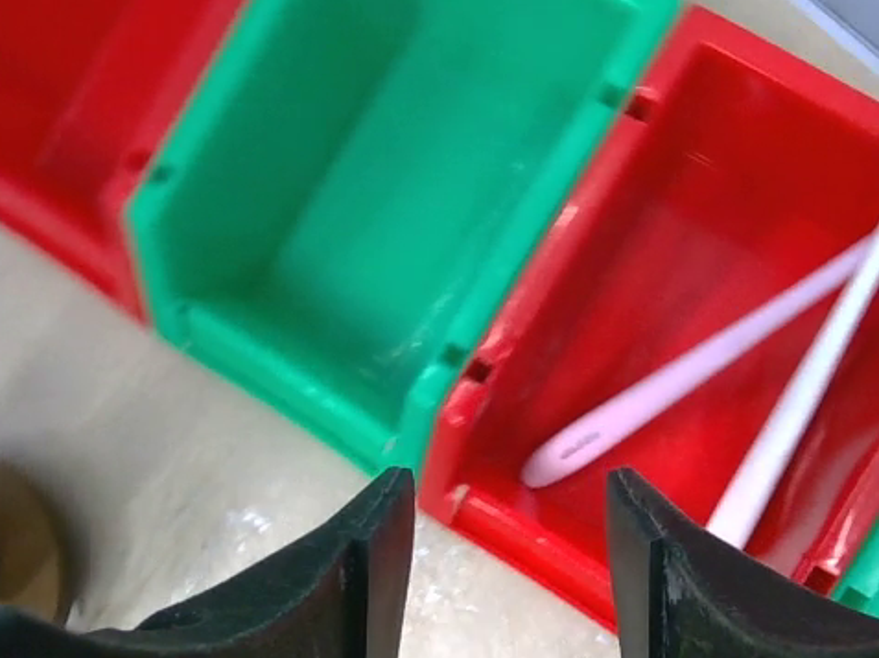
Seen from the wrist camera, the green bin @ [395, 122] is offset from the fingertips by 4.8 centimeters left.
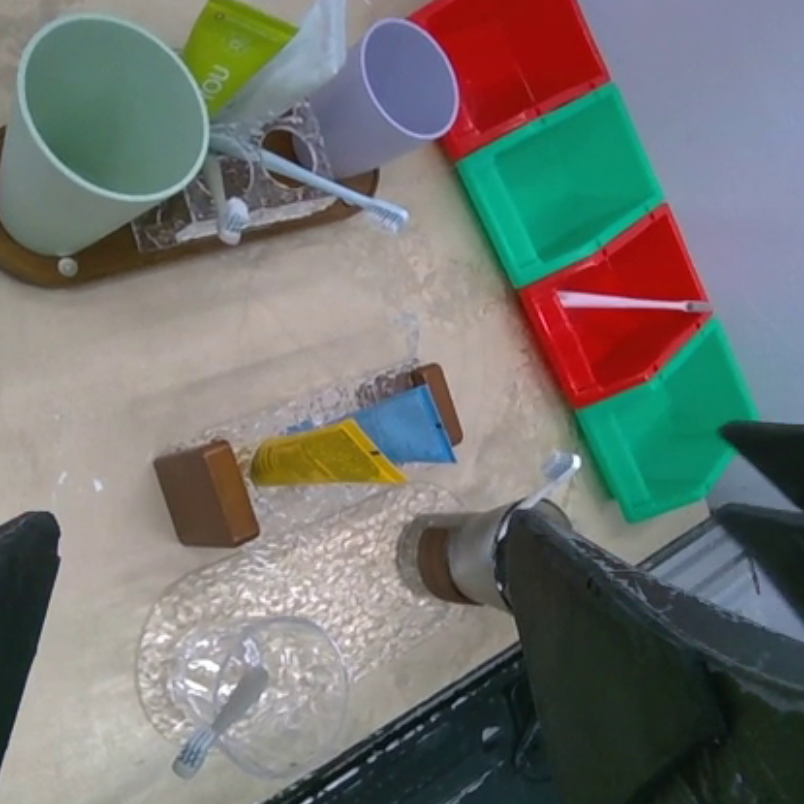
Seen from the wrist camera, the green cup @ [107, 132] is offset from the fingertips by 10.7 centimeters left.
